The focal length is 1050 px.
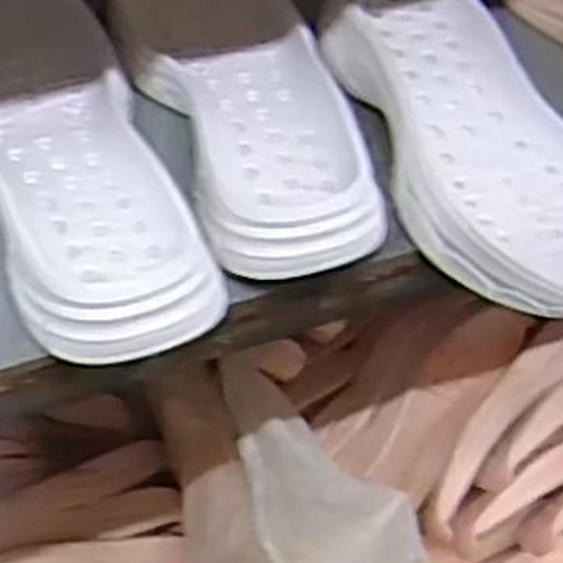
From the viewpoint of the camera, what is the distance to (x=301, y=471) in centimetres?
85.0

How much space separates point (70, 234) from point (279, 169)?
0.388 ft

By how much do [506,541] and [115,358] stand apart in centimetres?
50.9

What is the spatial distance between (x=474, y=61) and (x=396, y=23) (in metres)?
0.06

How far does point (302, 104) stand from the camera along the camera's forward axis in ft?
2.06

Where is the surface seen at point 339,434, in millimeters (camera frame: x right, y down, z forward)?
(53, 141, 957)

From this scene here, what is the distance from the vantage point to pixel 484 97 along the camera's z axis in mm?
643

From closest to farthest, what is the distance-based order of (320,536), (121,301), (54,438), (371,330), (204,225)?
(121,301), (204,225), (320,536), (371,330), (54,438)

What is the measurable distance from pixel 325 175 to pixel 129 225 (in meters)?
0.11

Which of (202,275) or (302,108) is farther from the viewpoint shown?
(302,108)

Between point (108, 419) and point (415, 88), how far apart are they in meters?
0.59

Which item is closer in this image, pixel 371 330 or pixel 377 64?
pixel 377 64

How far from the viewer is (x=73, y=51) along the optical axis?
0.65m

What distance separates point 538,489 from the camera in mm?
899

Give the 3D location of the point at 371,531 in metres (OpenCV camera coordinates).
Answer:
(0.077, 0.214, 0.883)

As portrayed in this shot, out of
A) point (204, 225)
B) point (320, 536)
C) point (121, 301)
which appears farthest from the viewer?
point (320, 536)

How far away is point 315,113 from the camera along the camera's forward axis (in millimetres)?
620

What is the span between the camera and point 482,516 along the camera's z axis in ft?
2.94

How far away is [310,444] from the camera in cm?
85.5

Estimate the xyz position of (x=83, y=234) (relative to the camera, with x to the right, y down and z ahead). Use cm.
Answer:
(-10.2, -2.4, 54.7)

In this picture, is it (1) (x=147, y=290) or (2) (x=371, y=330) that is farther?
(2) (x=371, y=330)

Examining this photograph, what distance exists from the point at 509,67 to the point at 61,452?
0.68 metres

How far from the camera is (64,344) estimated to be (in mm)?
520
